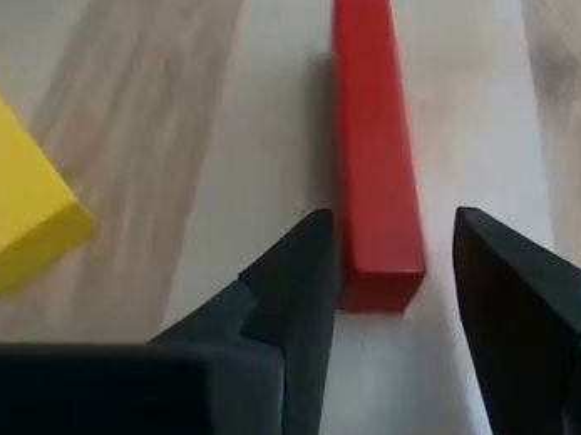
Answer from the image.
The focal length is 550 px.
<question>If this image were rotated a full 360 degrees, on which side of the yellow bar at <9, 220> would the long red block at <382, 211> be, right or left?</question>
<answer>Right.</answer>
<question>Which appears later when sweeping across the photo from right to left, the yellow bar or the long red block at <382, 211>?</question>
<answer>The yellow bar.</answer>
